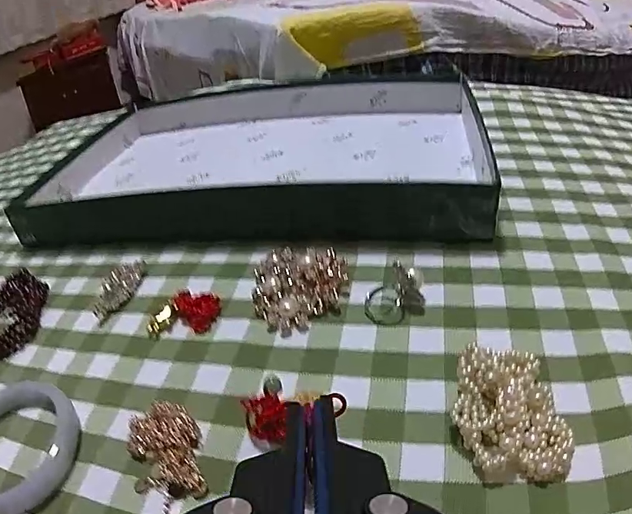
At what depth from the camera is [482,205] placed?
22.6cm

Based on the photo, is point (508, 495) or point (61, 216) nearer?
point (508, 495)

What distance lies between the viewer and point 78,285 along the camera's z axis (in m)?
0.261

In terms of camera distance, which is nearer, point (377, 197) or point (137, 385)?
point (137, 385)

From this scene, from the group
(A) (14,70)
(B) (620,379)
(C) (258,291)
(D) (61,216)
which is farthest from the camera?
(A) (14,70)

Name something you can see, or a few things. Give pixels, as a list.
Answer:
- red knotted cord charm (266, 415)

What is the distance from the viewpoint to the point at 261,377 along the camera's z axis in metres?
0.187

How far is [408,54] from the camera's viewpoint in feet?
2.223

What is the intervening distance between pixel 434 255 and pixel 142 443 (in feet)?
0.543

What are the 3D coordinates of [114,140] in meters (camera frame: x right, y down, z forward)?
(-0.198, -0.118, 0.427)

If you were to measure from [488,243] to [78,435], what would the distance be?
0.219m

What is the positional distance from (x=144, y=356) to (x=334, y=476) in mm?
142

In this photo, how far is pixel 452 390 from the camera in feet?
0.551

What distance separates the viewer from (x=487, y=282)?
21.6cm

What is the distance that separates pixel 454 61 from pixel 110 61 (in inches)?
85.67

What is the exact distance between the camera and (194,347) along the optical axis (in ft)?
0.672

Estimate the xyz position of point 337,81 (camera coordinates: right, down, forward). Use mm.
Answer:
(20, -161, 412)

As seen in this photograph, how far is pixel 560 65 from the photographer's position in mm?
824
